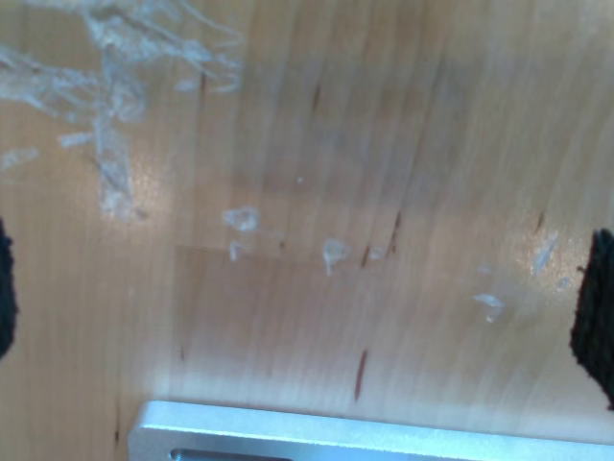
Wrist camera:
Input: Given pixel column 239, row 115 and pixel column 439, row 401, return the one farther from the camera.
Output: Pixel column 439, row 401.
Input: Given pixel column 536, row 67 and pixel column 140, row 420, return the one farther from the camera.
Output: Pixel column 140, row 420.
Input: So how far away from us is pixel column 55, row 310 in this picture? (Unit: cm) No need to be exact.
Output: 13 cm.
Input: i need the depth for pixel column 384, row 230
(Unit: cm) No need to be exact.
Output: 11 cm.
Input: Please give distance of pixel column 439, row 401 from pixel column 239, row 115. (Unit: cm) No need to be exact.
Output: 8 cm.
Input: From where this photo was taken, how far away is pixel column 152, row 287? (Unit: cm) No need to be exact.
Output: 12 cm.
